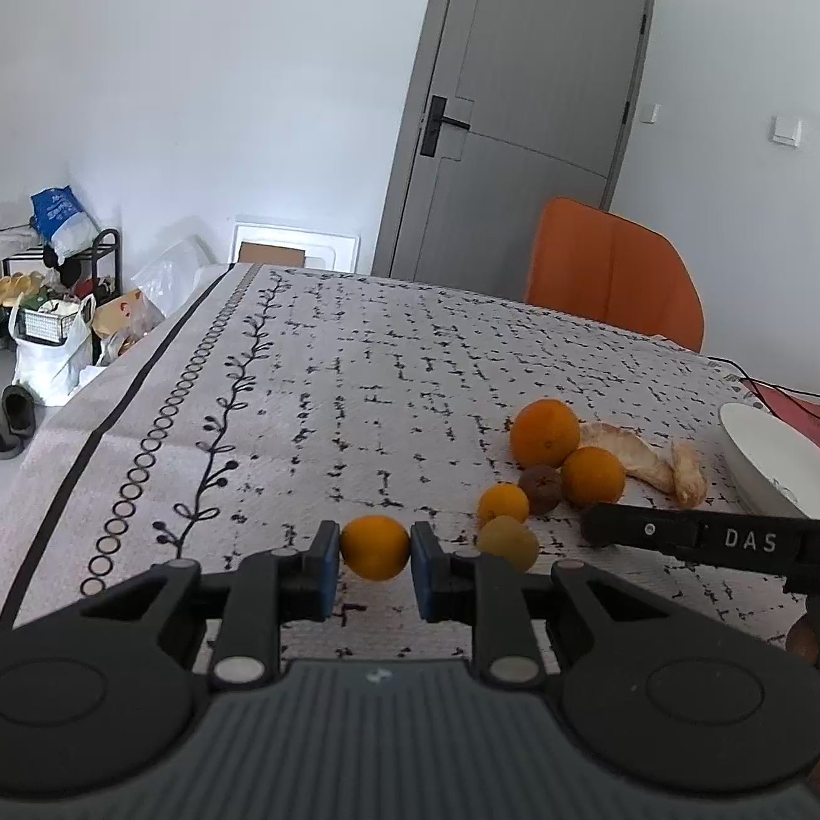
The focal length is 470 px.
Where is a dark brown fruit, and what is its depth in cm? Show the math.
Location: (541, 482)
Edge pixels: (533, 466), (552, 510)
Apparent size = sqrt((552 - 533)**2 + (510 - 466)**2) = 48 px
True size ~ 2.5 cm
Depth = focal length * true size / apparent size = 470 * 2.5 / 48 = 24.5 cm
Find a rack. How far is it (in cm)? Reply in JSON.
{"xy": [106, 246], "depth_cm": 146.8}
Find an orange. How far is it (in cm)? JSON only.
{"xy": [545, 434], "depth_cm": 25.3}
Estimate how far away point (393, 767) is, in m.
0.042
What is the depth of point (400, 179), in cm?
151.9
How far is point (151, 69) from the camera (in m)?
1.184
